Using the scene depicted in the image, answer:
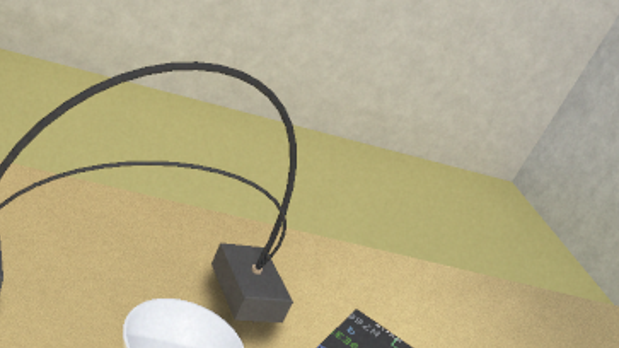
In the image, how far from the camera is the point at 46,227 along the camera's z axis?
3.081 ft

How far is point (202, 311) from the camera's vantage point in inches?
33.55

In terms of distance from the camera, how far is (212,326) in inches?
33.54

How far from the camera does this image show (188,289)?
95.4 centimetres

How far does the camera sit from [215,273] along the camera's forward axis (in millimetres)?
1001

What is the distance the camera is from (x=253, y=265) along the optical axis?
0.98 m

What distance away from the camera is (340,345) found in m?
0.95

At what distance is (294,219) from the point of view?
2990 millimetres

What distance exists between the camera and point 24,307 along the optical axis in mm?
804
